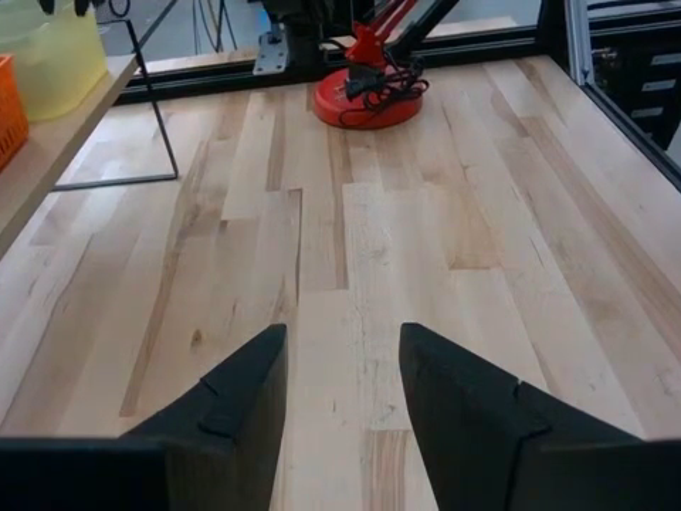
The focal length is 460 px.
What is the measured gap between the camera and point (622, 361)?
0.336 m

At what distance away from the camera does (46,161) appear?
316 mm

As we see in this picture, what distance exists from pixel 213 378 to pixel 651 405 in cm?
33.5

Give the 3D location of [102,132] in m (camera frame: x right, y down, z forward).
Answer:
(-0.354, -0.182, 0.656)

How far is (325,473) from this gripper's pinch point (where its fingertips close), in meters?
0.216

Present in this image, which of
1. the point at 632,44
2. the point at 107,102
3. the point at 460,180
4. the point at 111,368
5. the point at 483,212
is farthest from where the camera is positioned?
the point at 632,44

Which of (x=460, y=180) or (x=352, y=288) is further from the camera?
(x=460, y=180)

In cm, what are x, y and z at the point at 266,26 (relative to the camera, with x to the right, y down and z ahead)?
(-11.3, -34.3, 68.1)

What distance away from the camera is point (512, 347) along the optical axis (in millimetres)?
350

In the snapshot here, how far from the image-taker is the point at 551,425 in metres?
0.063

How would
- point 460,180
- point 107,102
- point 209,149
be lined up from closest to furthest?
1. point 107,102
2. point 460,180
3. point 209,149

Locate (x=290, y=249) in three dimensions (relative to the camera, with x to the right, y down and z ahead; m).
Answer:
(-0.050, -0.006, 0.445)

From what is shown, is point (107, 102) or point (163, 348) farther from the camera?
point (107, 102)

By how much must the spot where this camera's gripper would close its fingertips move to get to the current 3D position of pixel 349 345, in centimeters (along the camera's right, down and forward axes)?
(0.5, 5.0, 24.9)

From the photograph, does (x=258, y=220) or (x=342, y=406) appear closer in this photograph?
(x=342, y=406)

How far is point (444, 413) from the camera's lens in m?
0.082

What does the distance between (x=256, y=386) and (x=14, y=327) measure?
0.431 m

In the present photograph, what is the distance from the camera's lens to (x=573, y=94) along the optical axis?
0.618 meters

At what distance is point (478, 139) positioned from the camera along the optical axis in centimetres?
55.8

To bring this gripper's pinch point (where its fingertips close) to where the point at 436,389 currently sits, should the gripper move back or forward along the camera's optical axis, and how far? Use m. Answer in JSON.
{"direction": "back", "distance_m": 0.024}

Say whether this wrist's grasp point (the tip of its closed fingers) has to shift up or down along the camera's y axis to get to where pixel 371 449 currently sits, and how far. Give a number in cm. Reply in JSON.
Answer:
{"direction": "down", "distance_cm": 10.6}

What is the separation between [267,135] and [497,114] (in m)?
0.296

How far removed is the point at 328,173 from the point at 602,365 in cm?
32.7

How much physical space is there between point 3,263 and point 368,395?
40.9 cm

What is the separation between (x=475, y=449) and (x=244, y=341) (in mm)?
315

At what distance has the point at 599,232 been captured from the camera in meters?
0.431

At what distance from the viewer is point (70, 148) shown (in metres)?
0.334
